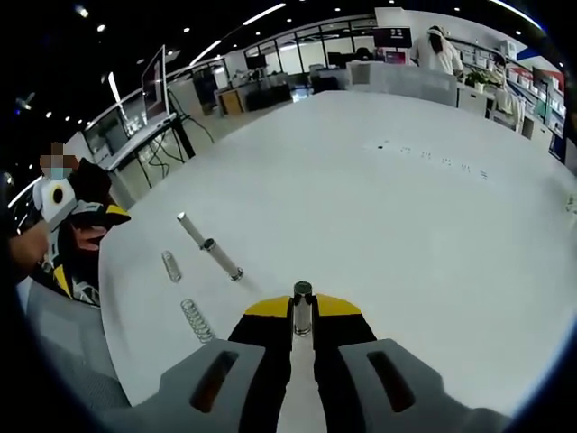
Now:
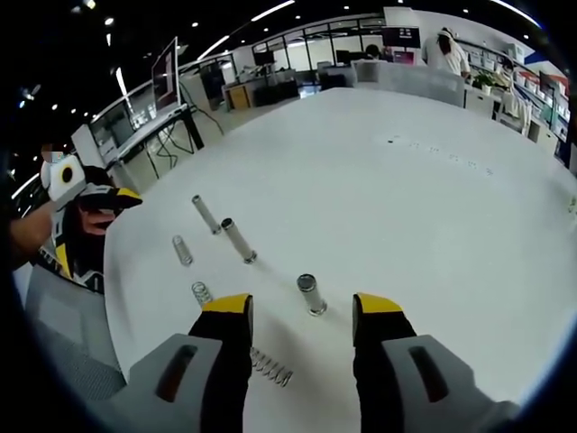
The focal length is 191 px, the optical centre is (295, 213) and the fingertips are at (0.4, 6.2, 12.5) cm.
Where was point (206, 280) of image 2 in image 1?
[194, 297]
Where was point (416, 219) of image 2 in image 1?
[407, 228]
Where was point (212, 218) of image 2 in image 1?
[199, 235]
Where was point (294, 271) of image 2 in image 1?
[280, 288]
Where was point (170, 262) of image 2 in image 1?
[160, 278]
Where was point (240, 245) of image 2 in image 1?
[225, 263]
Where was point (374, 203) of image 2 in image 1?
[363, 213]
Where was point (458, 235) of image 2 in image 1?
[450, 243]
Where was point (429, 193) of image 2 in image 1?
[420, 200]
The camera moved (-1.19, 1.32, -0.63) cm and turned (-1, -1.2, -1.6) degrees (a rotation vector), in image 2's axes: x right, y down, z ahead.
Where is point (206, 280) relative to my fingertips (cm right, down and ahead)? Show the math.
Match in image 1: (194, 297)
Lens distortion: too large to triangulate
Depth ≈ 19.0 cm
Right of the camera ≈ -10.2 cm
Down from the camera ≈ 7.6 cm
Offset = (right, down, depth) − fingertips = (-10.2, 7.6, 19.0) − (0.4, 6.2, 12.5) = (-10.6, 1.4, 6.5) cm
If I closed now, would that point be between the fingertips? no
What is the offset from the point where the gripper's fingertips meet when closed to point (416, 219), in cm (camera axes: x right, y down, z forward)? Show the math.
Match in image 1: (407, 228)
Lens distortion: too large to triangulate
Depth ≈ 19.1 cm
Right of the camera ≈ 14.1 cm
Down from the camera ≈ 0.7 cm
Offset = (right, down, depth) − fingertips = (14.1, 0.7, 19.1) − (0.4, 6.2, 12.5) = (13.7, -5.5, 6.6) cm
If I closed now, would that point be between the fingertips? no
